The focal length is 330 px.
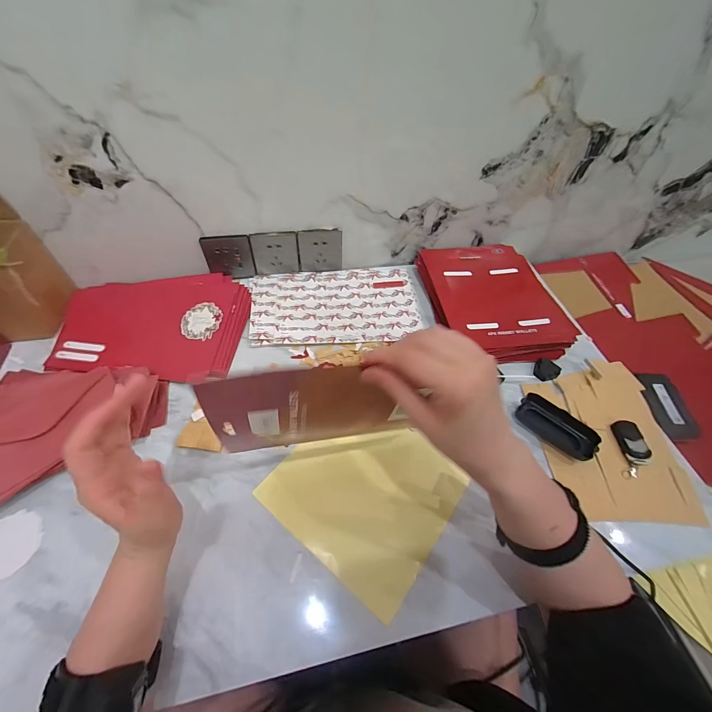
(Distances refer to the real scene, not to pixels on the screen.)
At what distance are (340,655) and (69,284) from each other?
0.71 m

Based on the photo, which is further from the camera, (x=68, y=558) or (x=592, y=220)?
(x=592, y=220)

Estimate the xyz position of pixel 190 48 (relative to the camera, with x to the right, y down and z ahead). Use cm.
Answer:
(-19.4, -36.2, 38.6)

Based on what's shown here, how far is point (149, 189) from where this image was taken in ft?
1.64

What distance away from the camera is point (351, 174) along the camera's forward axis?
0.55 metres

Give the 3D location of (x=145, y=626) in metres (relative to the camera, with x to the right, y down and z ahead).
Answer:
(-0.186, 0.239, 0.289)

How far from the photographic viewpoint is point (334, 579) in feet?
1.23

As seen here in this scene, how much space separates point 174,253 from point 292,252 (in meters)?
0.21

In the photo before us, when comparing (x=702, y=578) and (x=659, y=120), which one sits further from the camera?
(x=659, y=120)

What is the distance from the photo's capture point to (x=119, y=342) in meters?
0.54

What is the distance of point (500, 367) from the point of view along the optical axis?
55.0cm

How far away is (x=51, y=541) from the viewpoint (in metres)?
0.37

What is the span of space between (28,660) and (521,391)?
66.4 centimetres

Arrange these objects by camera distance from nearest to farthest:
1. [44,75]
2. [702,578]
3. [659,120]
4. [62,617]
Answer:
[62,617] < [44,75] < [702,578] < [659,120]

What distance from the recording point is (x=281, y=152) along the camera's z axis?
1.649ft

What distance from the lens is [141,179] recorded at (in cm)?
48.8

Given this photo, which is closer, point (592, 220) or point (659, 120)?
point (659, 120)

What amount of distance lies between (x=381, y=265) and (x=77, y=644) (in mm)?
672

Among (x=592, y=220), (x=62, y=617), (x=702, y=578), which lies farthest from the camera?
(x=592, y=220)

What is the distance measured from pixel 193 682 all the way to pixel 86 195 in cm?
62.8

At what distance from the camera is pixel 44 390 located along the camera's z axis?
1.450ft

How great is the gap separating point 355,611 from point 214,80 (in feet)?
2.16

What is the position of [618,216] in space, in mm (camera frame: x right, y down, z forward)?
(584, -311, 731)
